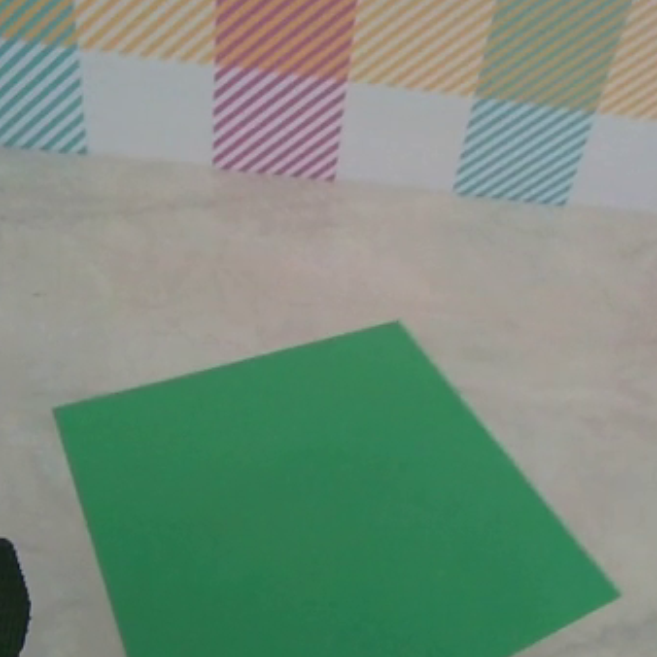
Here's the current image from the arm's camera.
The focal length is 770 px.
**Question:** In 3D, how far are the fingertips from the sheet near column 331, row 529?
[A] 47.3 cm
[B] 12.8 cm
[C] 6.7 cm
[D] 24.6 cm
**Answer:** D

